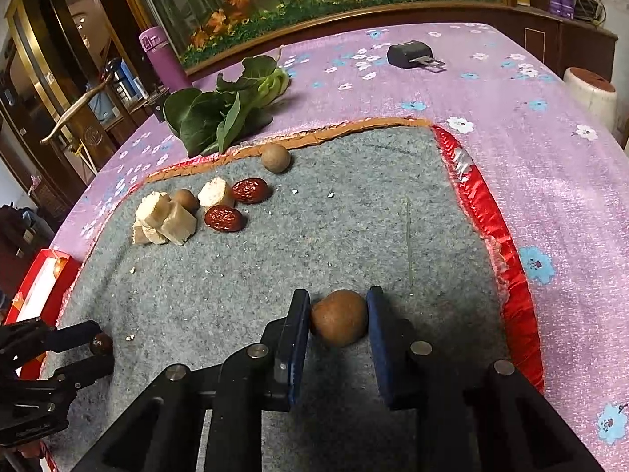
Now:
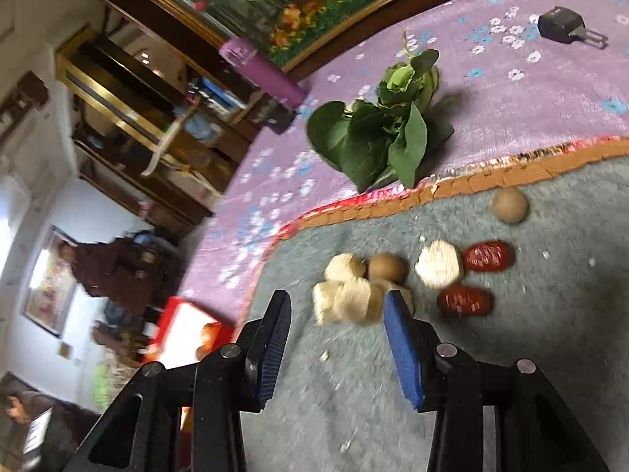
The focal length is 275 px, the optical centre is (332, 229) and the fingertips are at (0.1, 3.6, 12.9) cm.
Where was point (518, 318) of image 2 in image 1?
[261, 233]
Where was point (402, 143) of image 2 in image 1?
[227, 122]
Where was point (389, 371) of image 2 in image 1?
[168, 276]
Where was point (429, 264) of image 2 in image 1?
[206, 192]
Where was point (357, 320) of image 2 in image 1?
[159, 242]
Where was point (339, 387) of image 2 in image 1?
[135, 292]
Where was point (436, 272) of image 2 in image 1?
[209, 198]
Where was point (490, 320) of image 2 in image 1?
[242, 235]
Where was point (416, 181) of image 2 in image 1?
[226, 148]
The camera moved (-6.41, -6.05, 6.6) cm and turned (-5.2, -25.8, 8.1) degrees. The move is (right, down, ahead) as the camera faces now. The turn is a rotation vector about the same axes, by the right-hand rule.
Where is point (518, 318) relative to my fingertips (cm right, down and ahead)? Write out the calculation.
Match in image 1: (261, 233)
Lens distortion: too large to triangulate
Estimated depth ≈ 11.6 cm
Right of the camera ≈ 9.9 cm
Down from the camera ≈ 4.7 cm
From the fingertips = (right, down, depth) - fingertips = (9.9, 4.7, 11.6) - (0.1, 3.6, 12.9) = (9.8, 1.1, -1.3) cm
Between the fingers? no
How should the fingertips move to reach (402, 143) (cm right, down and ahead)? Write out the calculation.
Match in image 1: (227, 122)
Lens distortion: too large to triangulate
Estimated depth ≈ 21.6 cm
Right of the camera ≈ 5.8 cm
Down from the camera ≈ -7.2 cm
From the fingertips = (right, down, depth) - fingertips = (5.8, -7.2, 21.6) - (0.1, 3.6, 12.9) = (5.7, -10.8, 8.7) cm
Between the fingers? no
